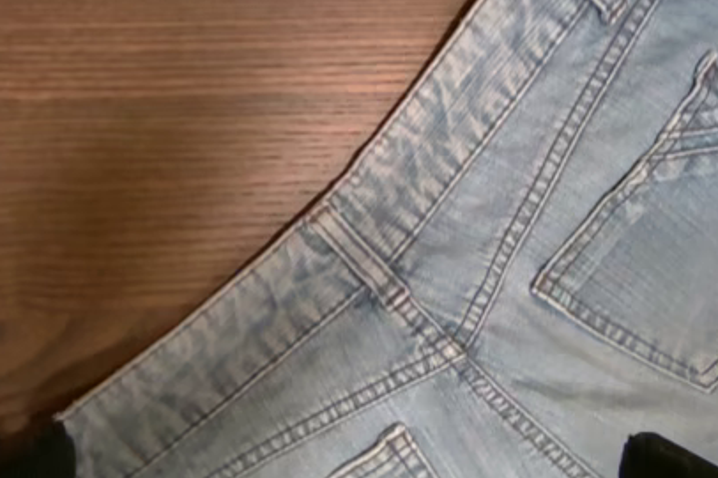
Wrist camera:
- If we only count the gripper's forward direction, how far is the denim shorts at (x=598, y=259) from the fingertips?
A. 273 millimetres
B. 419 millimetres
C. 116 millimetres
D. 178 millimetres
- D
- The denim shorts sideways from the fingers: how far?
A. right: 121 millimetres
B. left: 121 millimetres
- A
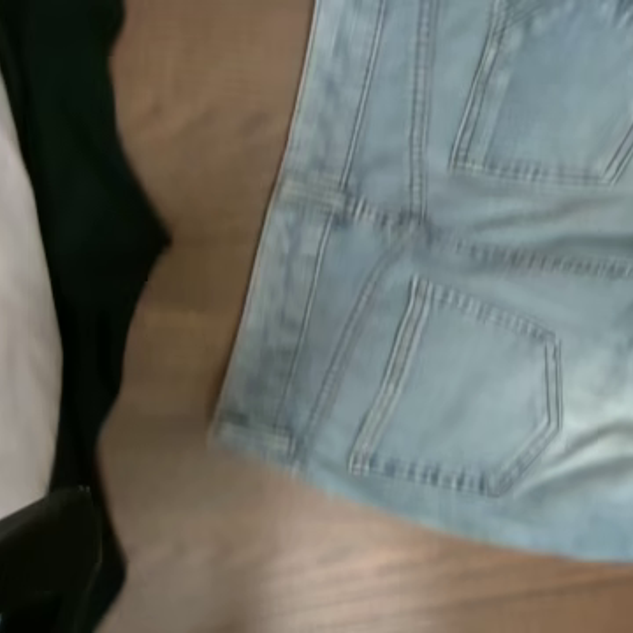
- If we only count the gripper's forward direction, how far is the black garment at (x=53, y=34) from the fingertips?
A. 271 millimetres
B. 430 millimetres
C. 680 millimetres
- A
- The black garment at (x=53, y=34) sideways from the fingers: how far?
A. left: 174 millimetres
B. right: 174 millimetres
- A
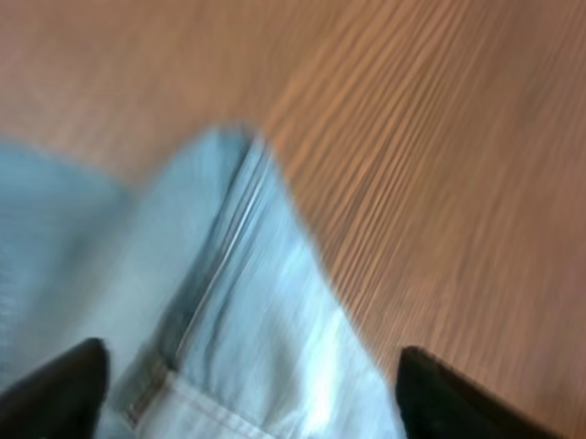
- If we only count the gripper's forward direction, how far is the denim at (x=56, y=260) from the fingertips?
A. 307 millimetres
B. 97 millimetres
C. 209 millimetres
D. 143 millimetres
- B
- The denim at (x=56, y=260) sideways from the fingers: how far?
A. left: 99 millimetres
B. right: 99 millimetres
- A
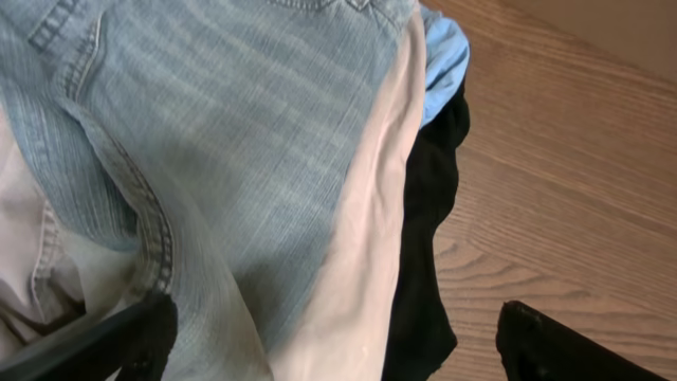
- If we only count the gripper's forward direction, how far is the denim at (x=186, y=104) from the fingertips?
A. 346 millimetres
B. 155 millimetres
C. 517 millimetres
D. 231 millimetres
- B
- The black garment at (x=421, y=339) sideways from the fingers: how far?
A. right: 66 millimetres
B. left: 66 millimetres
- A
